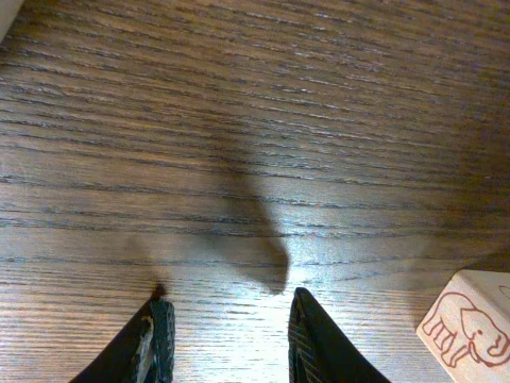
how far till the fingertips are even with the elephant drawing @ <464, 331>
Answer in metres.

0.005

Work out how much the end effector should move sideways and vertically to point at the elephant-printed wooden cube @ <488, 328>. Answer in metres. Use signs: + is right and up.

(+0.079, -0.007)

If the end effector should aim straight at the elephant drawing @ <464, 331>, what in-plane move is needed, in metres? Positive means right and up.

(+0.077, -0.013)

